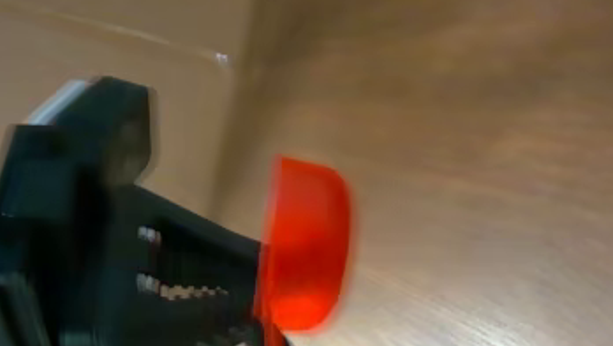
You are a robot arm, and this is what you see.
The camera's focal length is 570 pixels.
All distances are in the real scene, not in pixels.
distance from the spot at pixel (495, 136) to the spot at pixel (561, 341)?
approximately 11.1 centimetres
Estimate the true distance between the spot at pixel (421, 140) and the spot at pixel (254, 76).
approximately 44.7 centimetres
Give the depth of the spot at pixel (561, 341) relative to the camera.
approximately 23.5 centimetres
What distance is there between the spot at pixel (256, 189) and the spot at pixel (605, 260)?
approximately 48.1 centimetres
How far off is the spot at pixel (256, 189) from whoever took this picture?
approximately 67.2 centimetres
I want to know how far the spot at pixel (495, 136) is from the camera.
approximately 30.1 centimetres
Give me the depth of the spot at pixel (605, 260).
approximately 22.4 centimetres
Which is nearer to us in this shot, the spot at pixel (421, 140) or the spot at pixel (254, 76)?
the spot at pixel (421, 140)
